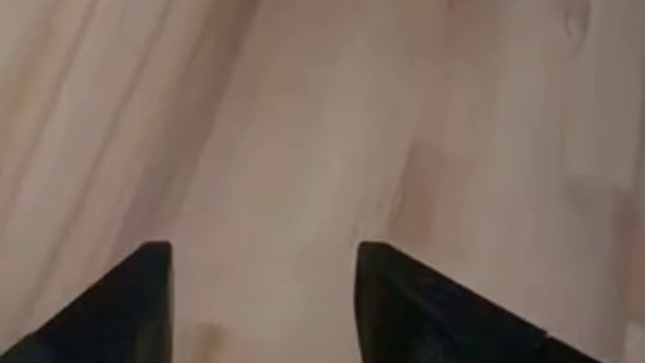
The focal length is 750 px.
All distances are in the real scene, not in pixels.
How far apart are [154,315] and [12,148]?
328 millimetres

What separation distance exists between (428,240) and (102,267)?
0.584ft

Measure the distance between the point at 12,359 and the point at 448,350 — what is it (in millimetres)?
43

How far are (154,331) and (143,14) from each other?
369 millimetres

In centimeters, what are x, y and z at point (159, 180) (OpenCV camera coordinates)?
(-8.8, -0.1, 39.2)

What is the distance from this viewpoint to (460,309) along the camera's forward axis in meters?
0.09

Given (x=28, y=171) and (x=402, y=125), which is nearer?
(x=28, y=171)

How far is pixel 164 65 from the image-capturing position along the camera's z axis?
0.42 m

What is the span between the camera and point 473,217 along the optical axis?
43.7 centimetres

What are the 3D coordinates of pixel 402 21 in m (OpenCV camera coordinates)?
(0.048, -0.099, 0.471)

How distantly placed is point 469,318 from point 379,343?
17 millimetres

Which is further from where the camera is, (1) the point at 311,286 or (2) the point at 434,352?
(1) the point at 311,286

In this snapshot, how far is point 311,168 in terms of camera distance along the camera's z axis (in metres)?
0.42

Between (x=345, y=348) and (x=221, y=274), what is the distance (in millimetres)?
74

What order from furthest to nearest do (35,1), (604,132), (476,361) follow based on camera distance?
(604,132), (35,1), (476,361)

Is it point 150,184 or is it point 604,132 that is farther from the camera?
point 604,132

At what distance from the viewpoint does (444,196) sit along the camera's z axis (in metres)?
0.44

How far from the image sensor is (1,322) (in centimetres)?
34.5

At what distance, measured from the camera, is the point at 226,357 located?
1.217ft

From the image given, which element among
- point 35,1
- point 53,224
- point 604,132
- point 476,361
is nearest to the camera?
point 476,361

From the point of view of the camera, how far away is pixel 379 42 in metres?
0.46

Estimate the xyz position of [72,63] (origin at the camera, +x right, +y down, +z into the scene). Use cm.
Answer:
(-14.1, -6.6, 40.1)

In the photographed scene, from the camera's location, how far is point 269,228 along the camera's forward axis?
400mm
